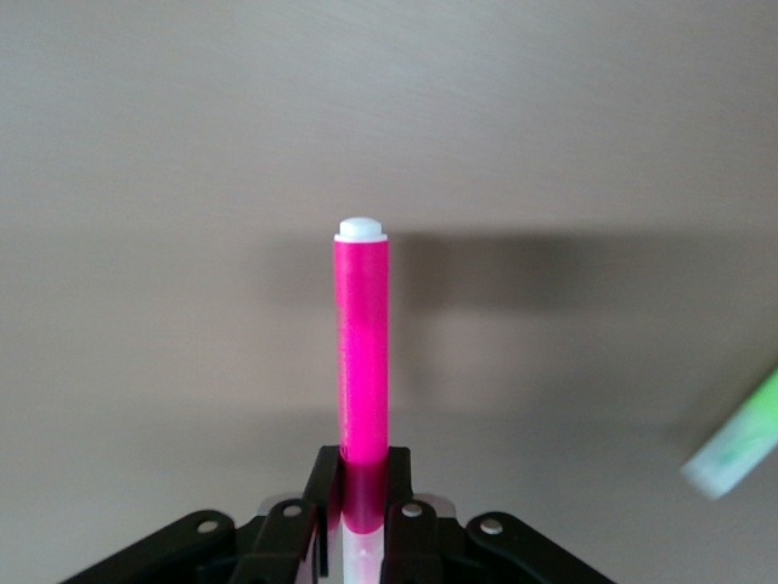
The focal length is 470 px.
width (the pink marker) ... 1.3 cm
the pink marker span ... 9.3 cm
